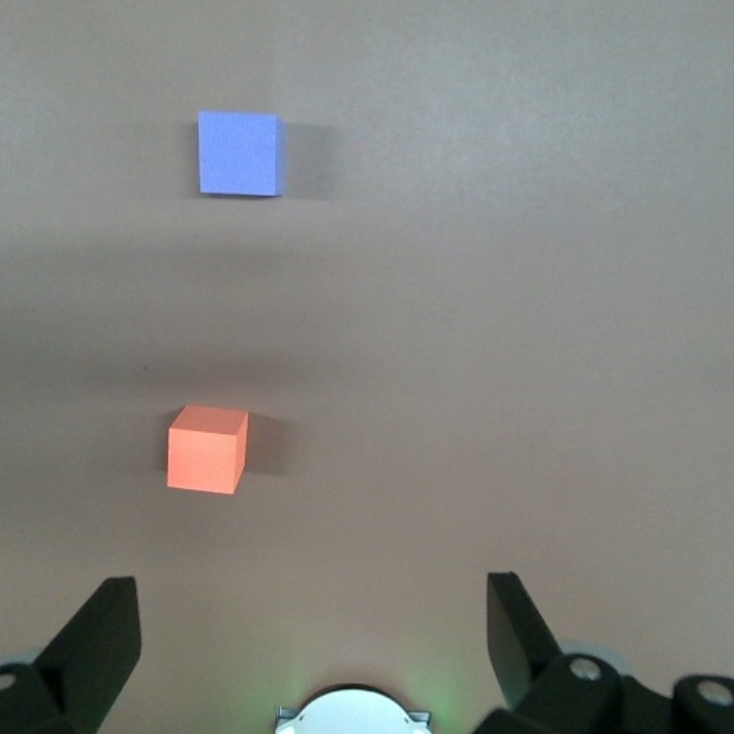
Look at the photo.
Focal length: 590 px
is the orange block seen at (207,436) more right than the gripper fingers
Format: JSON -> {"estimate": false}
For the next grasp on the blue block seen at (242,144), shift left or shift right? Format: JSON -> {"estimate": "left"}
Question for the scene: gripper goes 10 centimeters ahead in its facing direction — is the blue block seen at (242,144) still beyond it? Format: JSON -> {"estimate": true}
depth from camera for the orange block seen at (207,436)
(Unit: centimeters) Format: JSON -> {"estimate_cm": 52.8}
Going by the picture from the wrist, should the gripper shift up or shift down to point at the blue block seen at (242,144)? Format: JSON -> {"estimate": "up"}
